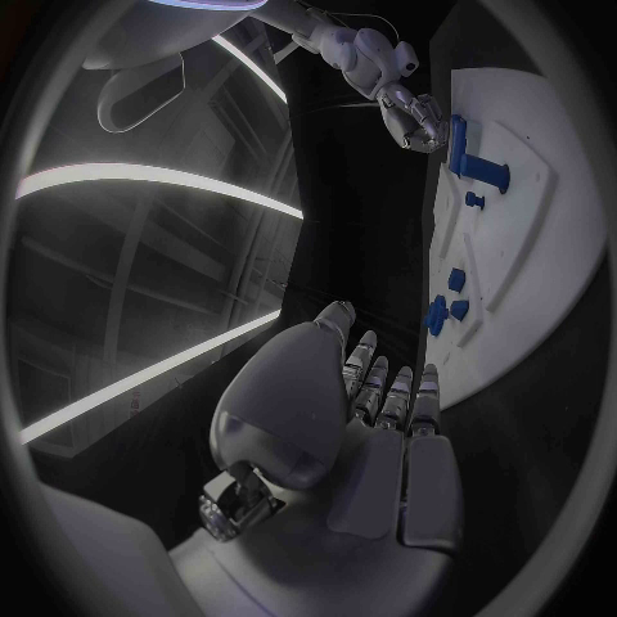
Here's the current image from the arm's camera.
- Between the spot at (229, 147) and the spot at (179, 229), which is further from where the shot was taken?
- The spot at (229, 147)
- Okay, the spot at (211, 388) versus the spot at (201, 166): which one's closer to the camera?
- The spot at (211, 388)
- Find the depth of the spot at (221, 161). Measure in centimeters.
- 187 cm
